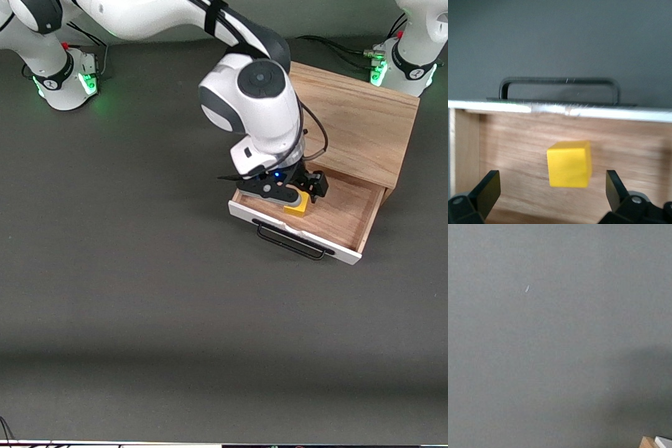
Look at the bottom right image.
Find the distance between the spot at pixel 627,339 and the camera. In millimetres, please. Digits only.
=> 559
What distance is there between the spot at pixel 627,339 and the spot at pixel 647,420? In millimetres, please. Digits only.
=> 116
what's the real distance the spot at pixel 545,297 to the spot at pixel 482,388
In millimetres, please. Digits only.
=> 147
